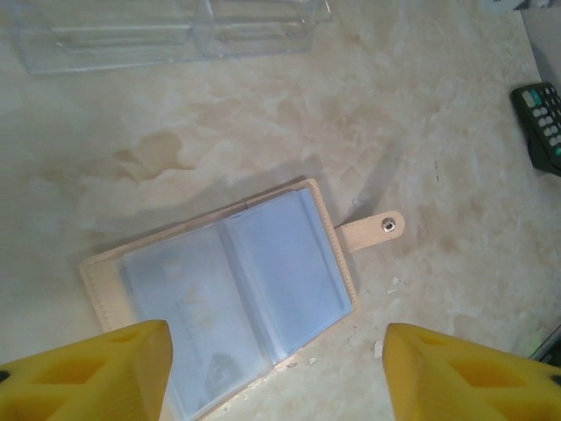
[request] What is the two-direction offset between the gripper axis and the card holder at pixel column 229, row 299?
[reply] Left by 2.9 centimeters and down by 6.7 centimeters.
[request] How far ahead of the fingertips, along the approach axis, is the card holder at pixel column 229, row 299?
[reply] About 9.5 centimeters.
